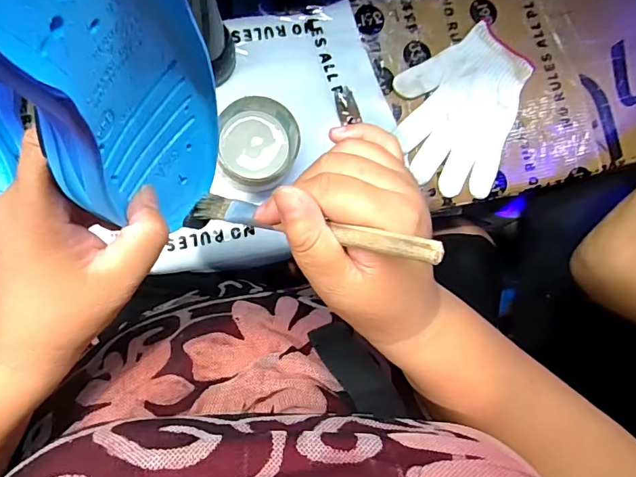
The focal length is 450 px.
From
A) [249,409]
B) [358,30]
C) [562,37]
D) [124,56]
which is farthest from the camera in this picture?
[562,37]

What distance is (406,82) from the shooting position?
0.509 m

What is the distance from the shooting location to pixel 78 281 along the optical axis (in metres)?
0.204

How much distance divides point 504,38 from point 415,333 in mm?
442

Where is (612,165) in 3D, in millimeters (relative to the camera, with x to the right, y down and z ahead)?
(364, -91, 581)

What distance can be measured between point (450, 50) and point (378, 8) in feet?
0.312

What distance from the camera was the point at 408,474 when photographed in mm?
196

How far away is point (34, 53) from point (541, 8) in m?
0.598

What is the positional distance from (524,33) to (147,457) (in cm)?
58.8

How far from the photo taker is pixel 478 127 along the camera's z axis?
517 millimetres

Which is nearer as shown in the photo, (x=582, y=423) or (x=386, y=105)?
(x=582, y=423)

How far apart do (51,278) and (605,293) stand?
470 millimetres

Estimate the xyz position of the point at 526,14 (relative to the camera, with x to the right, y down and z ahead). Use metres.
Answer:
(0.247, -0.267, 0.551)

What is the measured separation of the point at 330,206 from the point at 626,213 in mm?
357

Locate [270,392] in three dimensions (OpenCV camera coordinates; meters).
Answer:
(-0.029, 0.092, 0.264)

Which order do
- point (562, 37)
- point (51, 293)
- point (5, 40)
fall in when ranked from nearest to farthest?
point (5, 40)
point (51, 293)
point (562, 37)

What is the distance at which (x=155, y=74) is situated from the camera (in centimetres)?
19.9

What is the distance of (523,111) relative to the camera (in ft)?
1.750

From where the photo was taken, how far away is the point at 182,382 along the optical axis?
0.276 m

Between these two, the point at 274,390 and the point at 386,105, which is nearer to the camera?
the point at 274,390

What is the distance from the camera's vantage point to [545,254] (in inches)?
26.65

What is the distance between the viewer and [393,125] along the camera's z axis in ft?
1.647

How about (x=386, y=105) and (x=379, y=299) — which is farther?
(x=386, y=105)
